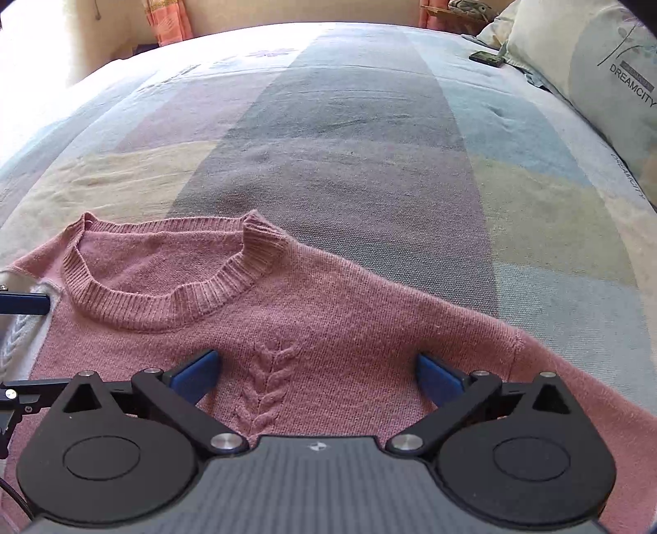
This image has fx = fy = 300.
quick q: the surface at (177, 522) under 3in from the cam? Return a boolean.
True
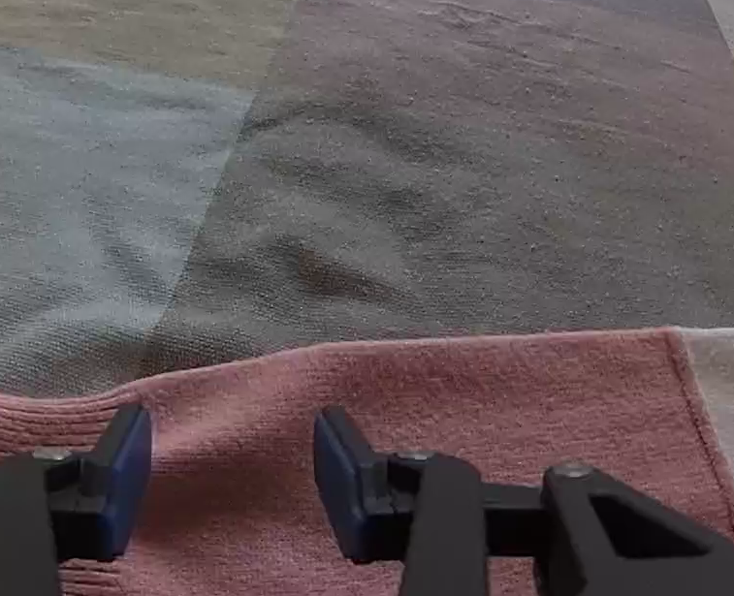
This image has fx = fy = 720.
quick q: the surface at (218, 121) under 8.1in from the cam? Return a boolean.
False
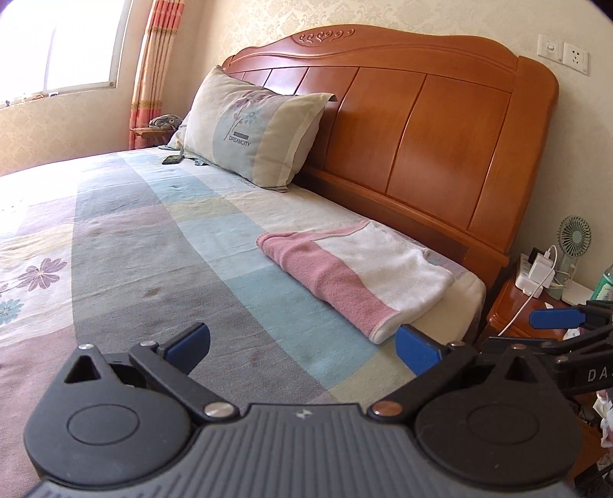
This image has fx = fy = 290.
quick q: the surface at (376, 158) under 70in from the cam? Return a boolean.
True
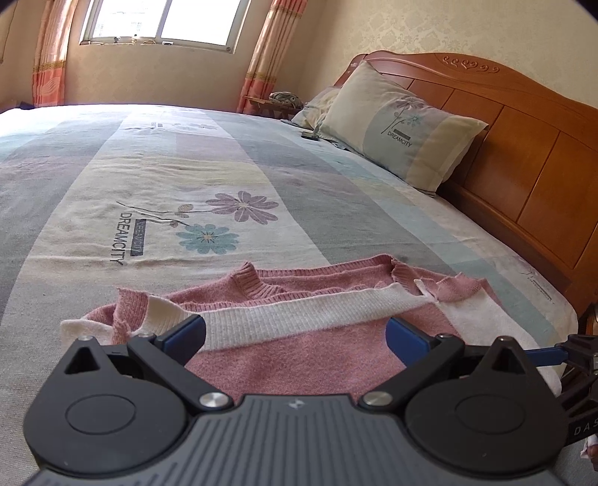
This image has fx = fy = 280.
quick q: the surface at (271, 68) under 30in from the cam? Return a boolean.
False
